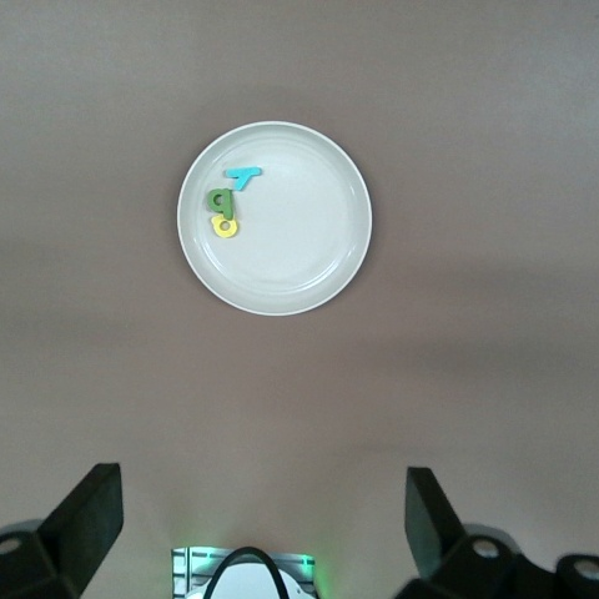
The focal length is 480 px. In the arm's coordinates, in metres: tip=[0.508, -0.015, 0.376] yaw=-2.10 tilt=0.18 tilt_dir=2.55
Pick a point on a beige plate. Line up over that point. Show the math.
Beige plate: at (310, 238)
Going straight down, the gripper lands at: (289, 255)
Error right in the picture: about 0.022 m
Error up in the picture: about 0.018 m
Picture right, in the arm's axes = (cos(yaw), sin(yaw)) = (cos(-2.10), sin(-2.10)) = (-0.505, -0.863)
Picture up, in the arm's axes = (-sin(yaw), cos(yaw)) = (0.863, -0.505)
Move = error right * picture right + error up * picture up = 0.022 * (-0.505, -0.863) + 0.018 * (0.863, -0.505) = (0.004, -0.028) m
Goal = tip + move = (0.508, -0.015) + (0.004, -0.028) = (0.512, -0.043) m
Length of the move = sqrt(0.004^2 + (-0.028)^2) = 0.028 m
Already lined up (within 0.02 m)? 0.028 >= 0.02, so no
